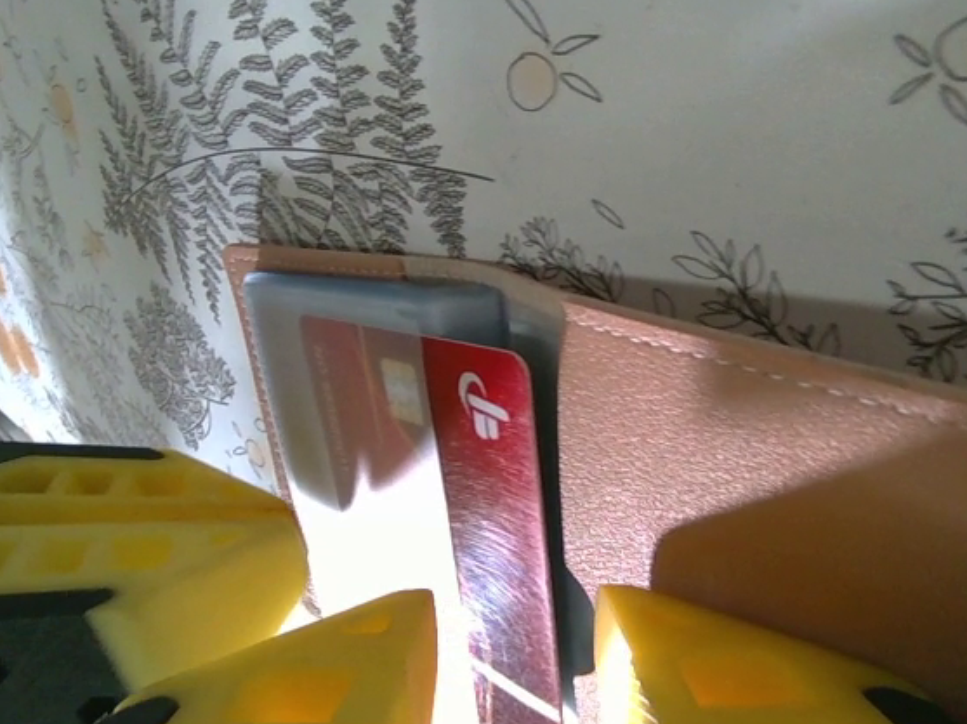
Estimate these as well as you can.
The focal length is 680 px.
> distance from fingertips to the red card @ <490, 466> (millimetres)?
22 mm
